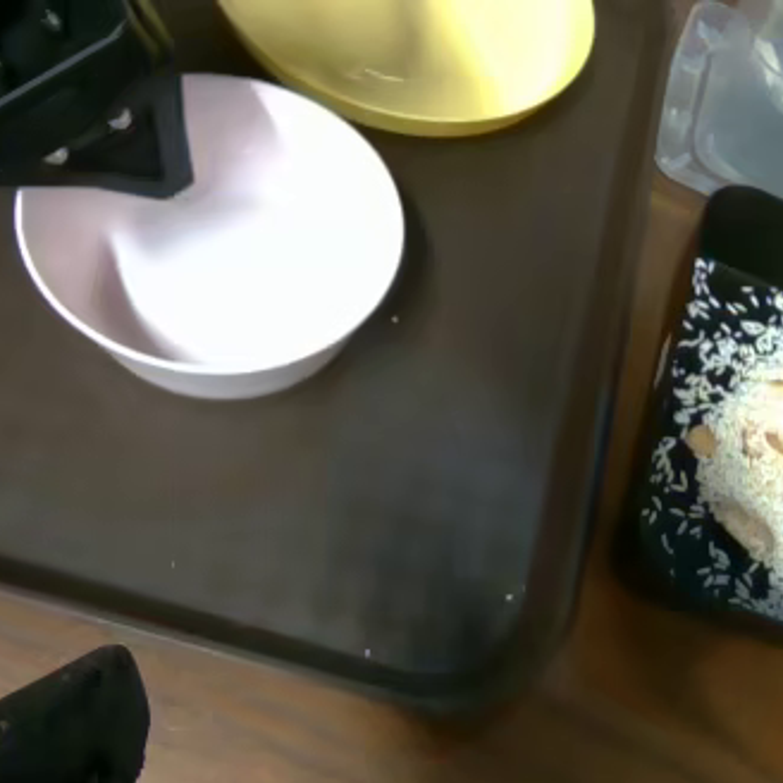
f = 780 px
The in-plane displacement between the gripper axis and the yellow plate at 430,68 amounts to 4.0 cm left and 7.3 cm up.
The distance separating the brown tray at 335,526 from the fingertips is 18.6 cm.
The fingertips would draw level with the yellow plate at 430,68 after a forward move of 33.1 cm.
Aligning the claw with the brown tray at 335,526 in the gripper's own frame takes 6.2 cm left and 7.3 cm down.
